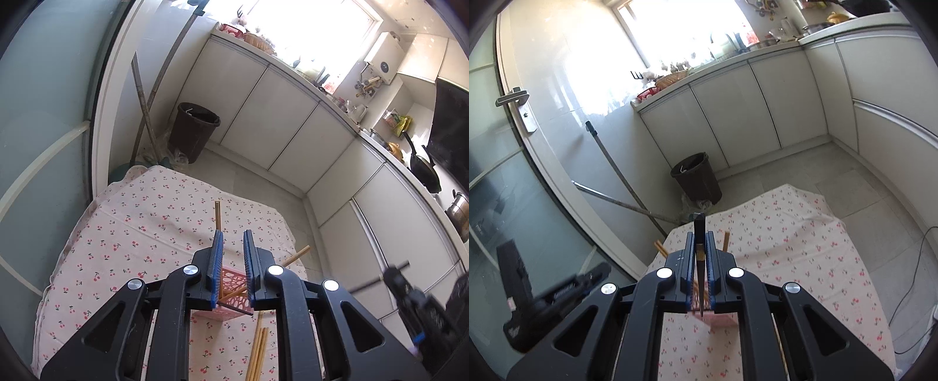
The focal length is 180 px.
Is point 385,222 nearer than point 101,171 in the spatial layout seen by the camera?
No

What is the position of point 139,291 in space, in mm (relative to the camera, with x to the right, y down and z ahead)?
(-40, 42, 61)

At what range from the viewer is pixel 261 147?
121.7cm

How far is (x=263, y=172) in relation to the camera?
1.345 m

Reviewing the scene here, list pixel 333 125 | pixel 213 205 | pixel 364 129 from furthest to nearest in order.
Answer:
pixel 364 129
pixel 333 125
pixel 213 205

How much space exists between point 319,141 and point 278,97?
431 mm

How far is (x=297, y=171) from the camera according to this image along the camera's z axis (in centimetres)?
131.1

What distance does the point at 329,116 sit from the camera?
3.353 ft

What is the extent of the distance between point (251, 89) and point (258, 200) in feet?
2.312

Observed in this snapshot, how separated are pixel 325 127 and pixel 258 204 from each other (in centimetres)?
84.8

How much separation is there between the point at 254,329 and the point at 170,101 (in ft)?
3.650

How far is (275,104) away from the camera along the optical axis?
3.345ft

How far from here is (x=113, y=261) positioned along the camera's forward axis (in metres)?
0.268

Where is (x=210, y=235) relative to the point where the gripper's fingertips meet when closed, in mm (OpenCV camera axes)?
(-57, 71, 298)

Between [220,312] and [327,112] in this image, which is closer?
[220,312]

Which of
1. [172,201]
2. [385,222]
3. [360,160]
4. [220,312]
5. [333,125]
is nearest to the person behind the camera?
[220,312]

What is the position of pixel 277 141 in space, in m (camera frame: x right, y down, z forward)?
(0.291, -0.339, 1.179)

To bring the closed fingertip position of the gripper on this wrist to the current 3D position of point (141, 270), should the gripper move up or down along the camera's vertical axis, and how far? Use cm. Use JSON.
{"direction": "down", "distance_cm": 11.6}

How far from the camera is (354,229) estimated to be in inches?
33.02

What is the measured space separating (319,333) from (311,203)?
139.1 centimetres

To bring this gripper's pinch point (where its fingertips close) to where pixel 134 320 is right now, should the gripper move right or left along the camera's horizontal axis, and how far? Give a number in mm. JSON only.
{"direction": "left", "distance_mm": 37}

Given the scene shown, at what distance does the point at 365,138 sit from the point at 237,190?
0.962 m

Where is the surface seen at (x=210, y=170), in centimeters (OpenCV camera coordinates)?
(-15.1, -13.4, 112.7)

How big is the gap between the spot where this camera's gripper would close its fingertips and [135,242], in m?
0.287

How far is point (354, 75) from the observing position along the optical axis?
3.905ft

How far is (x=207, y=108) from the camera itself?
1061 mm

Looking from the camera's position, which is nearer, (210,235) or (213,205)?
(210,235)
